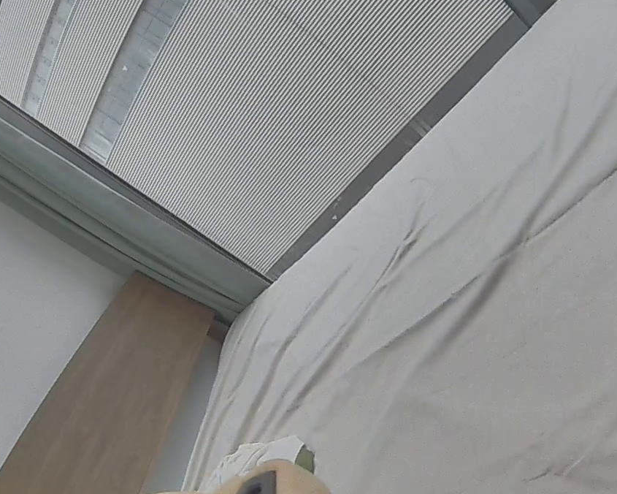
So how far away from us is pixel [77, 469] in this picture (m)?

about 0.846 m

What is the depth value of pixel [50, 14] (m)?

about 1.110 m

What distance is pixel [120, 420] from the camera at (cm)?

about 102.6 cm

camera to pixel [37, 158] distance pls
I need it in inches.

about 47.6 in

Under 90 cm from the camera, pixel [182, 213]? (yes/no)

no

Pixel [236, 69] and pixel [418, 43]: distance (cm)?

about 59.0 cm

